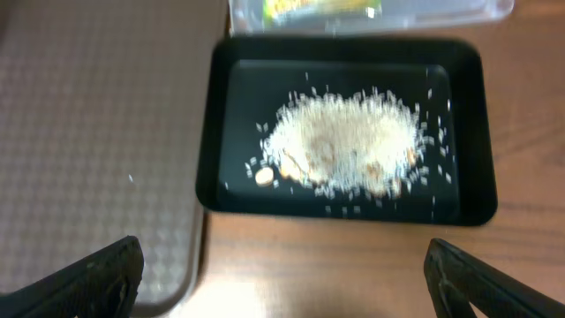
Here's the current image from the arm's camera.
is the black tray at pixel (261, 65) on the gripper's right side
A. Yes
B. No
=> B
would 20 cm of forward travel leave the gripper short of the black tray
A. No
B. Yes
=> B
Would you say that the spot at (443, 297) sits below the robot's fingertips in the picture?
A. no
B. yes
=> B
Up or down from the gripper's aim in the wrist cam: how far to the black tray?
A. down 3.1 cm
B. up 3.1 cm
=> B
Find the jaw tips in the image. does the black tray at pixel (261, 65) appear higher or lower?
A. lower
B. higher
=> B
